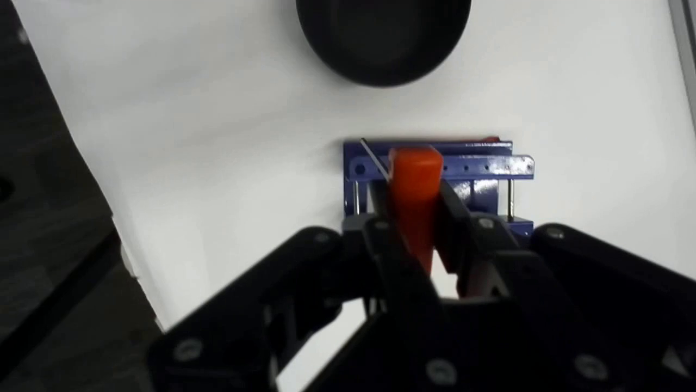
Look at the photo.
depth of point (x=47, y=243)
Around 1.30 m.
depth of point (x=88, y=215)
Around 1.30 m.
depth of point (x=116, y=271)
Around 1.37 m.
